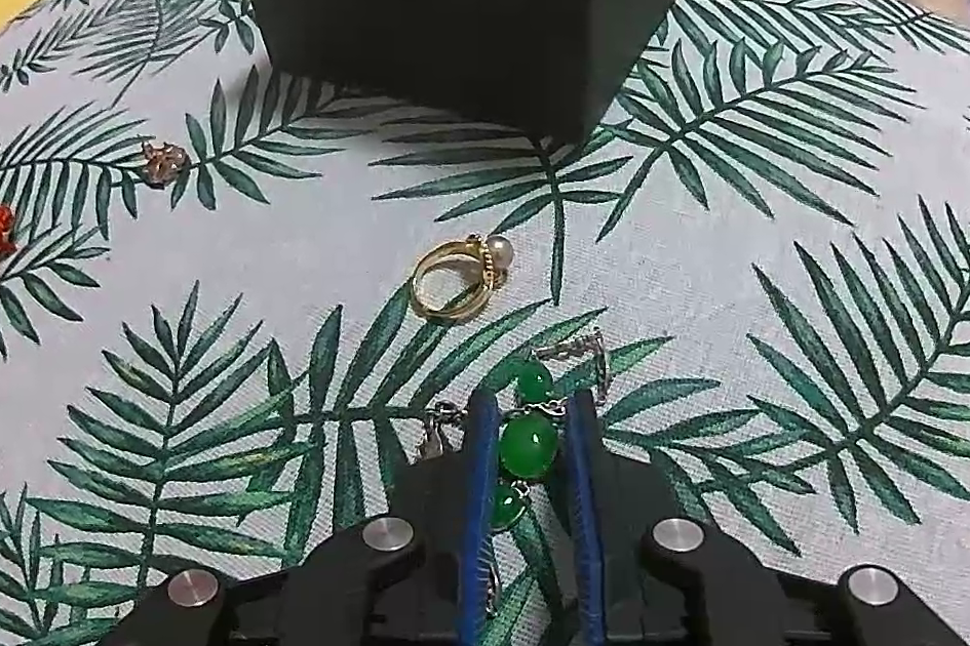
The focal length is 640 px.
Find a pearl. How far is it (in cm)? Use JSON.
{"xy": [456, 277], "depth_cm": 15.6}
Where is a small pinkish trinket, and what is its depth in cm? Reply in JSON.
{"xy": [163, 162], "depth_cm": 18.4}
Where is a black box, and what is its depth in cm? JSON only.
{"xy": [474, 18], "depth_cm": 16.4}
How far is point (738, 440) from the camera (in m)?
0.126
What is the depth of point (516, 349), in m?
0.143
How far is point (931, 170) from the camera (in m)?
0.179
